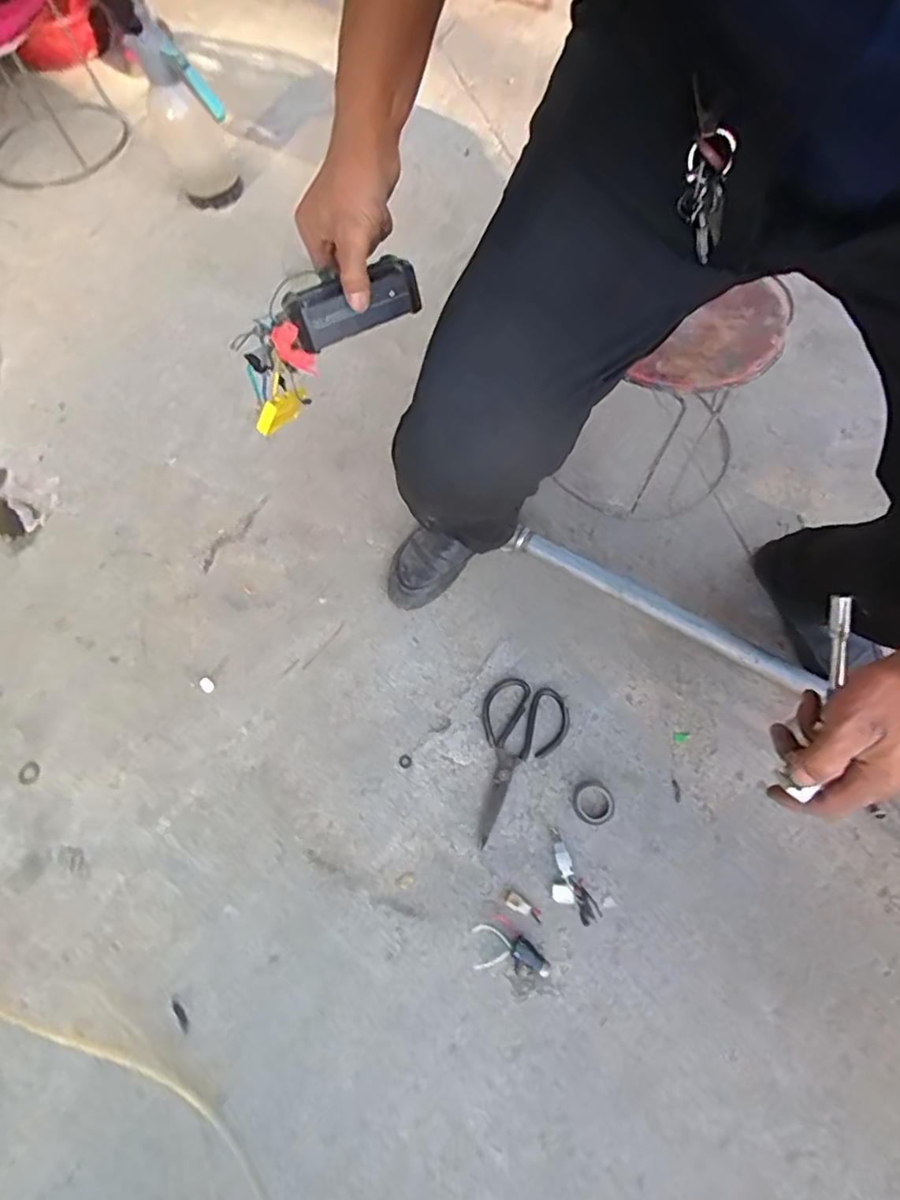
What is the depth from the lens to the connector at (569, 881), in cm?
69.5
